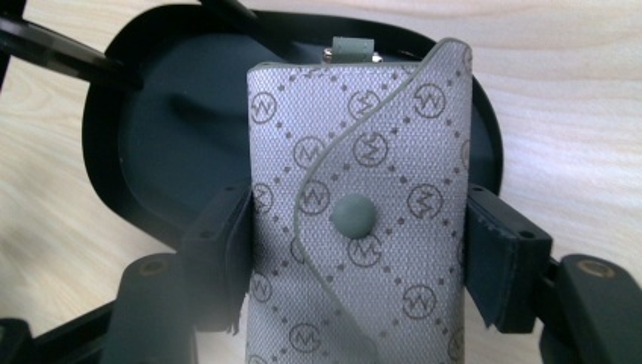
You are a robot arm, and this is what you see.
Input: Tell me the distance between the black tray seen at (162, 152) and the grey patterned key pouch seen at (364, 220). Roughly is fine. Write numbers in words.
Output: Two hundred twenty-five millimetres
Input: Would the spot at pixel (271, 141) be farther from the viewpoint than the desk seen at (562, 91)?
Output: No
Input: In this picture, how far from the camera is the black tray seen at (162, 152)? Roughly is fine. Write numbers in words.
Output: Two hundred fifty-six millimetres
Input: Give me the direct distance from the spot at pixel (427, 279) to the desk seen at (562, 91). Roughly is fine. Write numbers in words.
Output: One hundred twenty-seven millimetres
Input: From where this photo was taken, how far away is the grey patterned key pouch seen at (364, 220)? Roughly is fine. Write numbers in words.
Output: Seventy-eight millimetres
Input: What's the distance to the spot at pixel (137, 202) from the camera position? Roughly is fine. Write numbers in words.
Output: Two hundred sixty millimetres
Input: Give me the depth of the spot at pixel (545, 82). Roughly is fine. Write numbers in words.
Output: One hundred fifty-one millimetres
